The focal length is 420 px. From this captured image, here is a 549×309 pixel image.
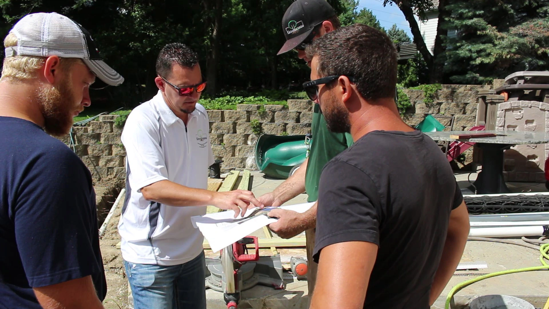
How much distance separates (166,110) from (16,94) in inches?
43.4

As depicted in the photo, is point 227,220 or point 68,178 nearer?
point 68,178

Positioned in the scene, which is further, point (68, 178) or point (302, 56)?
point (302, 56)

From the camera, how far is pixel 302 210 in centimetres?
227

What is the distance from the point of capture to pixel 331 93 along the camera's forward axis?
1.39 meters

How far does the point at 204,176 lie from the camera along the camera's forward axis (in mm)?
2766

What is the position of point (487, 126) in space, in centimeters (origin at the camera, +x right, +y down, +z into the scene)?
(493, -66, 968)

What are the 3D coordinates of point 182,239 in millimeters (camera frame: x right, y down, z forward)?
(-537, 497, 2436)

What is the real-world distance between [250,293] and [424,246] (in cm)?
281

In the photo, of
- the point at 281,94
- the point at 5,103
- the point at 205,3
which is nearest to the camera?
the point at 5,103

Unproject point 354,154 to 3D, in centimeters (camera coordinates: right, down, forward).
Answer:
(24, 0, 125)

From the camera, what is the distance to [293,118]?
1080 centimetres

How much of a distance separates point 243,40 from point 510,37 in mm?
11606

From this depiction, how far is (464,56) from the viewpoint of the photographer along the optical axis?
13172 mm

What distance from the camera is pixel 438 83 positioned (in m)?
14.4

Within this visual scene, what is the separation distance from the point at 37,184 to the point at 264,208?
55.1 inches

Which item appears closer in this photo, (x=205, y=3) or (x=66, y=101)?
(x=66, y=101)

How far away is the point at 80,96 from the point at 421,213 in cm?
126

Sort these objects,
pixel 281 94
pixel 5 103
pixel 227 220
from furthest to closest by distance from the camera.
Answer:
pixel 281 94 → pixel 227 220 → pixel 5 103

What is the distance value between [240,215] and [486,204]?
16.6ft

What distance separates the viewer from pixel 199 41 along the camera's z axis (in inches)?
681

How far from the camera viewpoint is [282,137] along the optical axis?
10430 millimetres

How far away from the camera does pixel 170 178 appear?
96.4 inches
